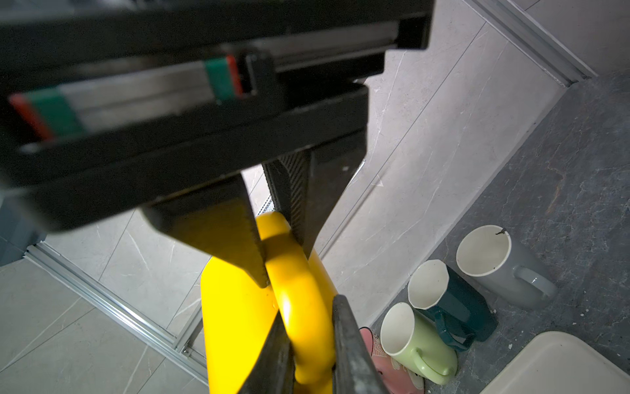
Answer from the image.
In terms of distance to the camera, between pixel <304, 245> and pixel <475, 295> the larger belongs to pixel <475, 295>.
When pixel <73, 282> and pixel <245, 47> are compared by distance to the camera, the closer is pixel <245, 47>.
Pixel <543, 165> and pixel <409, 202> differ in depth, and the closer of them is pixel <543, 165>.
